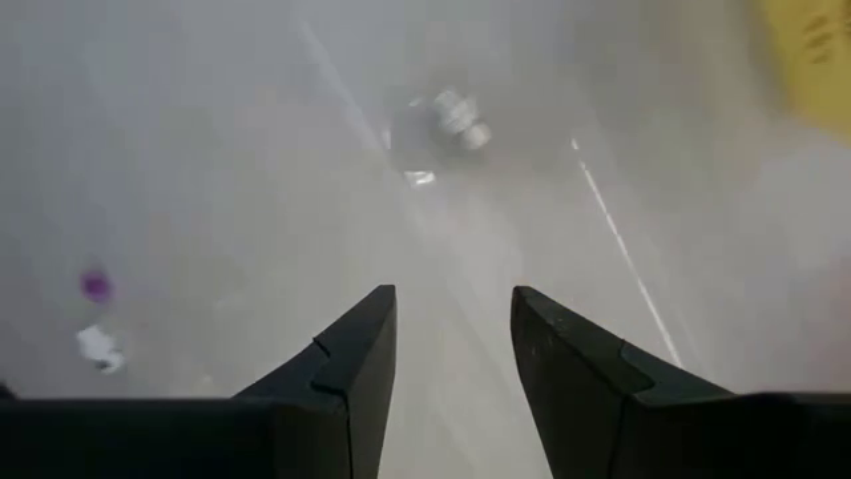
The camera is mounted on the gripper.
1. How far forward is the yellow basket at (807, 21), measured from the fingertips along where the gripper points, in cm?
~9.6 cm.
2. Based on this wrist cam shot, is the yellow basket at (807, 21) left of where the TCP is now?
No.
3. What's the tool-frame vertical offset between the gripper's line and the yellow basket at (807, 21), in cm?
7.6 cm up.
